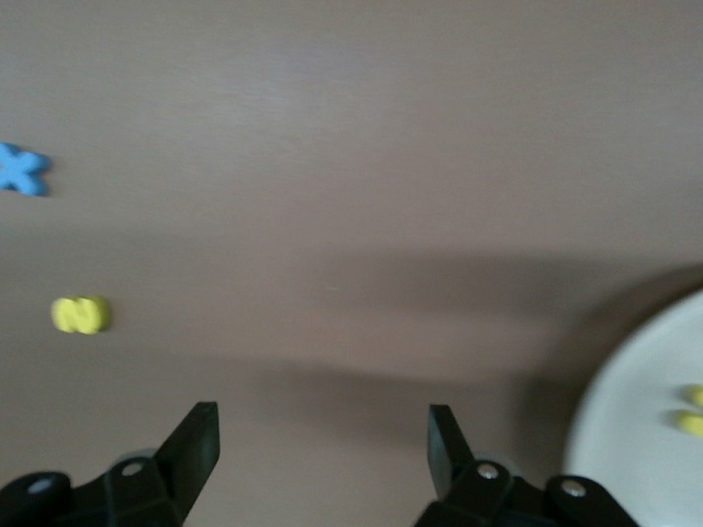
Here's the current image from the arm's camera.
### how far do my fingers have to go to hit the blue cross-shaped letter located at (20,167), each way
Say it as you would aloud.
sixteen centimetres left; ten centimetres up; seven centimetres forward

